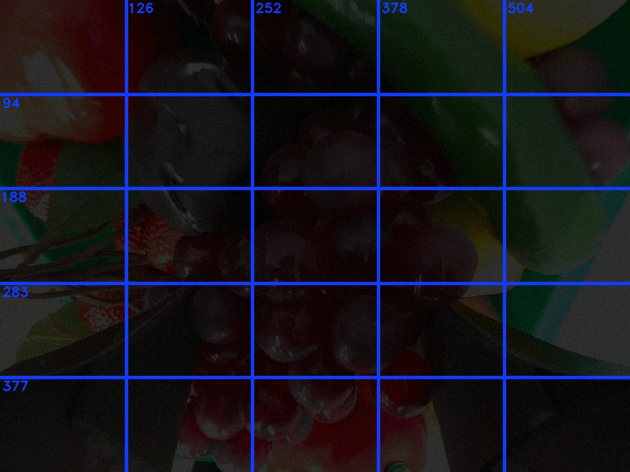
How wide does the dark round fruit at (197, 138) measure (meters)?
0.042 m
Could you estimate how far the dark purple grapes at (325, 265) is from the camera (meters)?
0.094 m
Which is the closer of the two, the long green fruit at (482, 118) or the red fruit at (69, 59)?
the long green fruit
